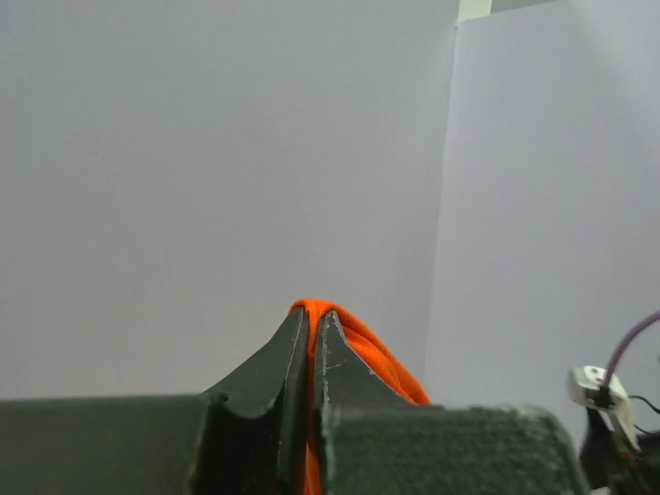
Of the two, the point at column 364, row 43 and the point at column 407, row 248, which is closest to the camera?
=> the point at column 364, row 43
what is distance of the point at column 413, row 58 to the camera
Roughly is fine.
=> roughly 73 cm
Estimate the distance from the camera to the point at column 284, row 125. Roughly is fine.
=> roughly 55 cm
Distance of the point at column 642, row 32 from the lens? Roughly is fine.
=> roughly 62 cm
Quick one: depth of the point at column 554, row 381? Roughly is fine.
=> roughly 78 cm
